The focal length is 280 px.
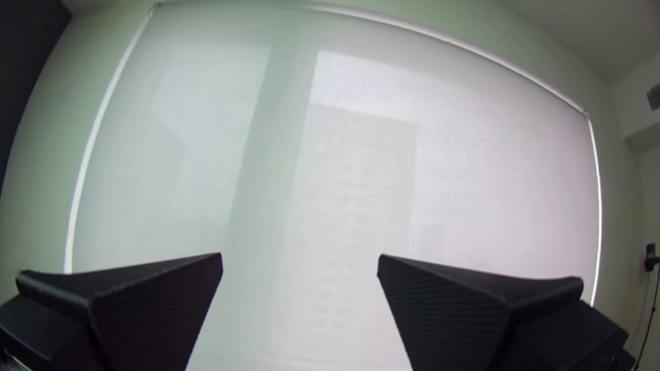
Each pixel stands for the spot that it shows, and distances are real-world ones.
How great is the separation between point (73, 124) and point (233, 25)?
56.5 cm

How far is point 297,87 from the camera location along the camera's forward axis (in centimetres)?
62.3

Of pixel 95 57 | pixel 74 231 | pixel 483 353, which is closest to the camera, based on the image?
pixel 483 353

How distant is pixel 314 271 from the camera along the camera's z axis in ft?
1.879

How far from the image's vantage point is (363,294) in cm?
57.9

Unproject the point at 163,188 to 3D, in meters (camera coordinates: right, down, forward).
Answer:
(-0.382, 0.005, 0.552)

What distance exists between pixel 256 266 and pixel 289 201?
0.518 ft

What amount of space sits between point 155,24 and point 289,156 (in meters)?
0.621

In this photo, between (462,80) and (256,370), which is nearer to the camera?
(256,370)

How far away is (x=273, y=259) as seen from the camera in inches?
22.25

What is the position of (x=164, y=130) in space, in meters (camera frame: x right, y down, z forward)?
(-0.393, -0.135, 0.568)

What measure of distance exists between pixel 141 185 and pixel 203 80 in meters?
0.302

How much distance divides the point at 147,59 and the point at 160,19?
0.164m

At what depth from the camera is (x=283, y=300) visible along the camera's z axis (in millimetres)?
555

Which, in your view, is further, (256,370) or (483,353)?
(256,370)

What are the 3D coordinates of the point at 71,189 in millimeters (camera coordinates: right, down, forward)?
(-707, 9, 508)

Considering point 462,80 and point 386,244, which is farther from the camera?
point 462,80

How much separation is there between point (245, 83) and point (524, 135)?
812 millimetres

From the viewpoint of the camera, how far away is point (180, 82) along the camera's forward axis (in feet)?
1.938

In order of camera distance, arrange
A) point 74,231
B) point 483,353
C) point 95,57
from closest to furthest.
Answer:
point 483,353
point 74,231
point 95,57

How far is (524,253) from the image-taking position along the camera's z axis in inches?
25.49

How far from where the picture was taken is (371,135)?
63.0cm

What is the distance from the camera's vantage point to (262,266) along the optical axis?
22.05 inches
